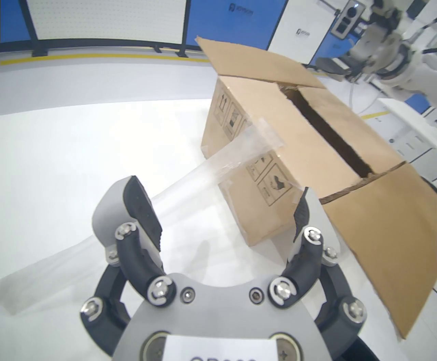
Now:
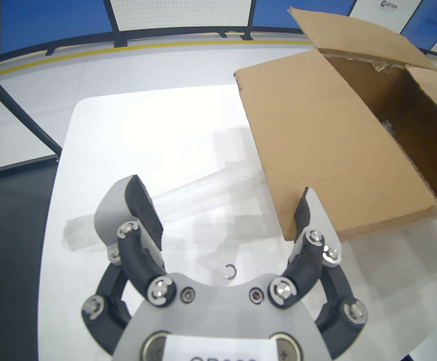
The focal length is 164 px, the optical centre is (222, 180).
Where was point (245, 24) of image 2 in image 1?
[180, 42]
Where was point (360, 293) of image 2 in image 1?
hidden
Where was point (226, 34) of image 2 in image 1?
[160, 49]
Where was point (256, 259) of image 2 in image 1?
[185, 270]
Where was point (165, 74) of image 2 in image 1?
[94, 86]
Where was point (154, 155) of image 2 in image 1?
[69, 179]
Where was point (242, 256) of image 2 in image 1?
[172, 269]
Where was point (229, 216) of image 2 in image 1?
hidden
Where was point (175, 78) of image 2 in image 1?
[107, 91]
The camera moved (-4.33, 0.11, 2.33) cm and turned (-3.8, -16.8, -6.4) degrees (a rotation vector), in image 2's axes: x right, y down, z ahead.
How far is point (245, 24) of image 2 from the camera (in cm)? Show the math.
Match in image 1: (180, 42)
Lens distortion: too large to triangulate
Depth: about 190.5 cm
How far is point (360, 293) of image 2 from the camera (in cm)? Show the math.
Match in image 1: hidden, so can't triangulate
Depth: about 21.4 cm
